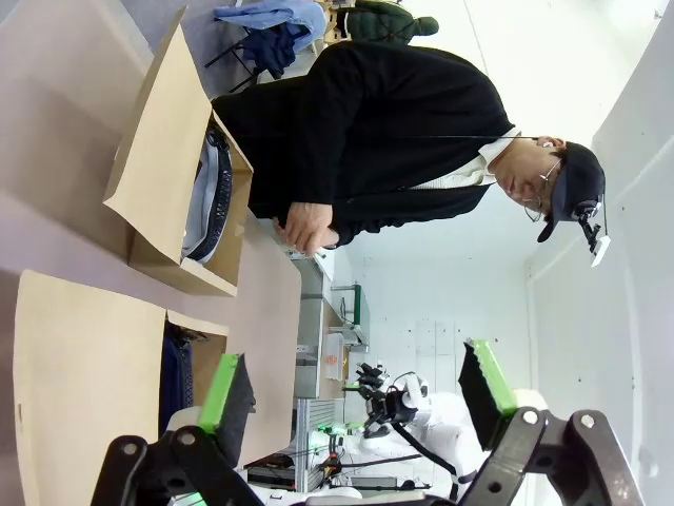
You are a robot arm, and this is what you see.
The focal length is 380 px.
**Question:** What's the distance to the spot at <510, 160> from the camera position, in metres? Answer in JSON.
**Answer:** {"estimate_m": 0.71}

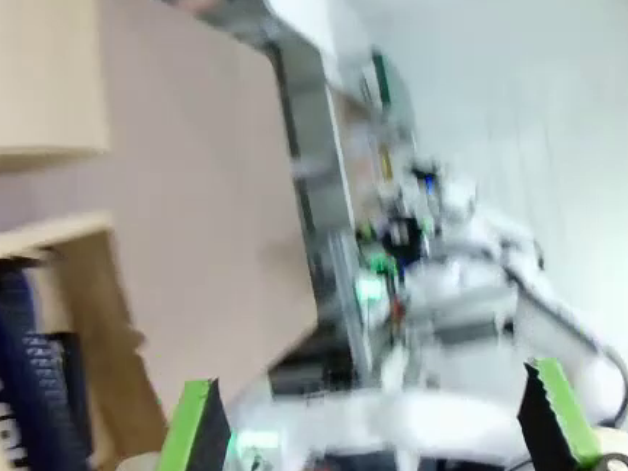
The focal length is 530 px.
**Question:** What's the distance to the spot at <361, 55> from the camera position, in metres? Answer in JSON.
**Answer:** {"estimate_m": 2.40}

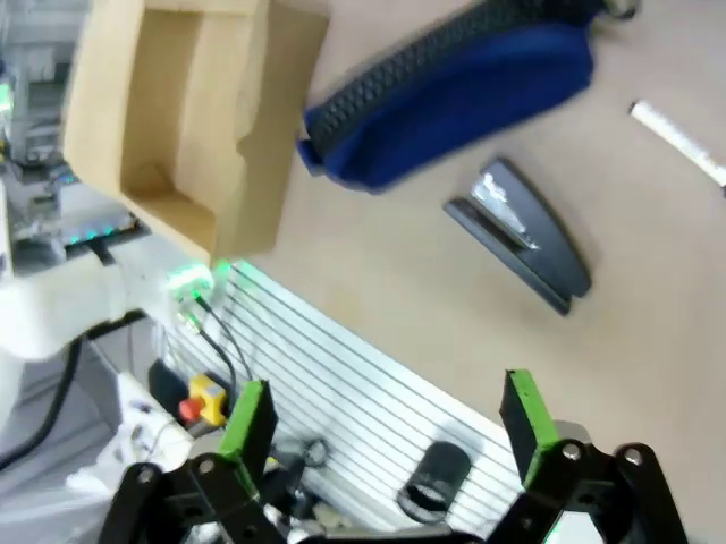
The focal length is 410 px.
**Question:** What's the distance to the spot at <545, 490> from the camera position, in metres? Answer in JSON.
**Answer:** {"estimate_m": 0.08}

